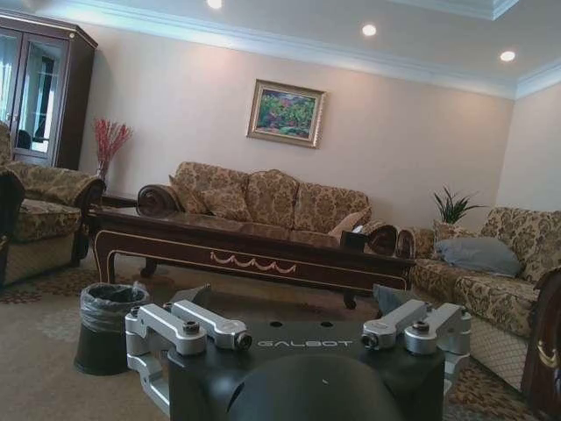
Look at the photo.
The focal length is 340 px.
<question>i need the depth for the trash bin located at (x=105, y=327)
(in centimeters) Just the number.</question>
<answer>118.9</answer>
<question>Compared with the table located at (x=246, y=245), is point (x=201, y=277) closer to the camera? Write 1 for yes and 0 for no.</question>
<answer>0</answer>
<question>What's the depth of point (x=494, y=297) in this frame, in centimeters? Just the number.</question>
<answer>167.3</answer>
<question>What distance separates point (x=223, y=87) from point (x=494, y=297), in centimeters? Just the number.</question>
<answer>325.7</answer>
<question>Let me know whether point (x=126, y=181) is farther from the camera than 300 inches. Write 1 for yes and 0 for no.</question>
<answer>0</answer>
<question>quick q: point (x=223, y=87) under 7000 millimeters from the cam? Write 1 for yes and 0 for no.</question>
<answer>1</answer>
